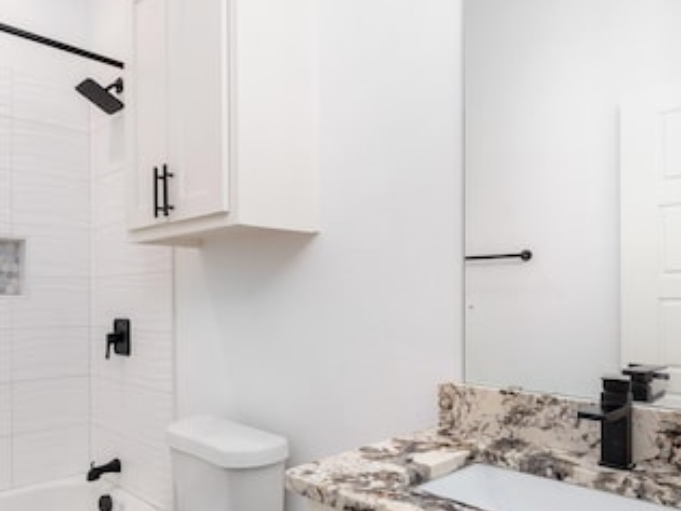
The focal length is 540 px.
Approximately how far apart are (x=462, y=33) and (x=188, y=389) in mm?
1425

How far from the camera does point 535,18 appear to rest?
1349mm

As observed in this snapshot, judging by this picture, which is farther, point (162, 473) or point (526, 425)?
point (162, 473)

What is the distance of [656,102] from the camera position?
3.85 ft

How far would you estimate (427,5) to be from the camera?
146 centimetres

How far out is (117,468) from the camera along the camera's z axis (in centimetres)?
212

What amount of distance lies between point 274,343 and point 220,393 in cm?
32

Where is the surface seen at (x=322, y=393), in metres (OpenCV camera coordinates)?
(-0.07, 0.41, 1.58)

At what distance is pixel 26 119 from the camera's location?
2.25 meters

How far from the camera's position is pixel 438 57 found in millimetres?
1434

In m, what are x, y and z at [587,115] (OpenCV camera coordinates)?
(0.49, -0.28, 1.27)

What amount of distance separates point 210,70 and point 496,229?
84 centimetres

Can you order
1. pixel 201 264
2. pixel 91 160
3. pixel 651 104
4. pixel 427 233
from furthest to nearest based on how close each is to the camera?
pixel 91 160 > pixel 201 264 > pixel 427 233 > pixel 651 104

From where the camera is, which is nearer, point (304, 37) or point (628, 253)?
point (628, 253)

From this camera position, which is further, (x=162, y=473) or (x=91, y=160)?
(x=91, y=160)

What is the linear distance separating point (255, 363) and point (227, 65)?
91cm

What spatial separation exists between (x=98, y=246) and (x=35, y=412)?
2.65 ft

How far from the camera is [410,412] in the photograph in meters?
1.41

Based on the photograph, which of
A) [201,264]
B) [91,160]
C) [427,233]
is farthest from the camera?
[91,160]

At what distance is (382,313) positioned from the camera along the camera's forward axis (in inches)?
57.9

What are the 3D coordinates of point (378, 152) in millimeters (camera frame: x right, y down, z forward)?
(81, -267, 1514)

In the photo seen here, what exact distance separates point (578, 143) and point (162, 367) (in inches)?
61.5

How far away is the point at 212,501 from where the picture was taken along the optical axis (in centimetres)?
147
